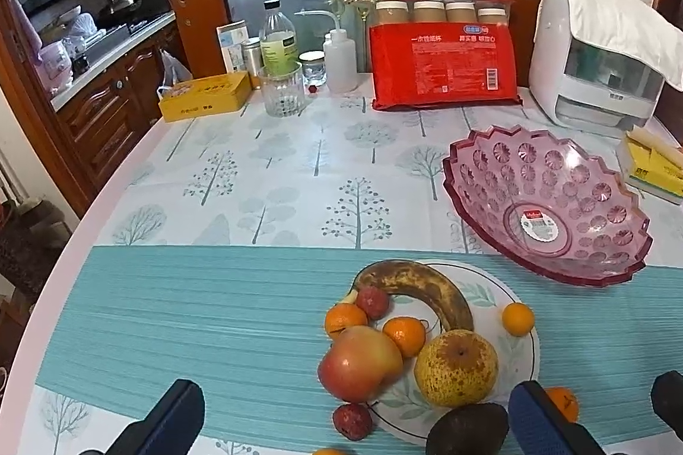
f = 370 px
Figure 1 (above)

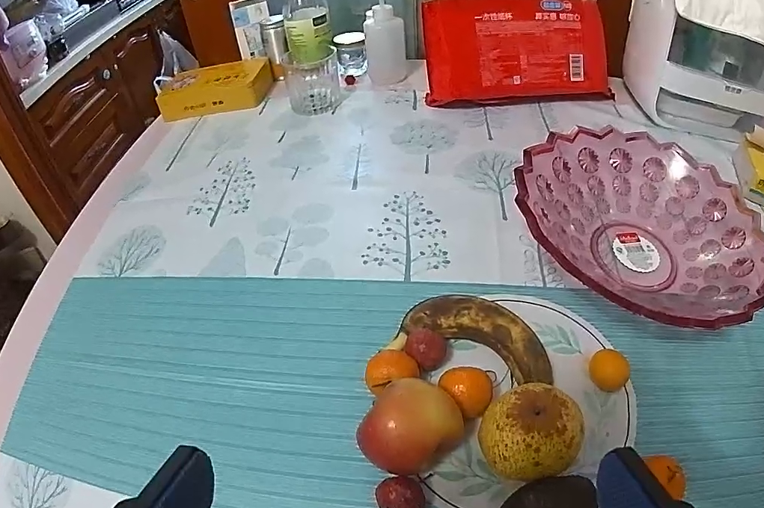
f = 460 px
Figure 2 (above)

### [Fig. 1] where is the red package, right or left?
right

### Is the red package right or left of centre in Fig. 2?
right

